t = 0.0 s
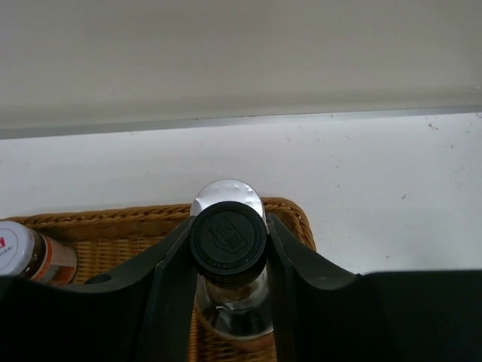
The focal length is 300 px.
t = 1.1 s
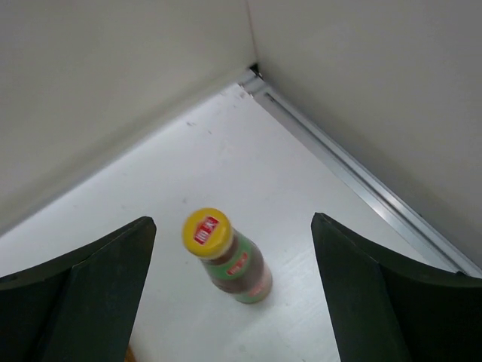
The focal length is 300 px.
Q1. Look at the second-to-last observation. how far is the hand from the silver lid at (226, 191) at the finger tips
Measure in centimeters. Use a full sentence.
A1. The gap between the jaw tips and the silver lid at (226, 191) is about 8.8 cm.

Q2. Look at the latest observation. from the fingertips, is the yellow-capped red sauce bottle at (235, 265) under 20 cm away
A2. Yes

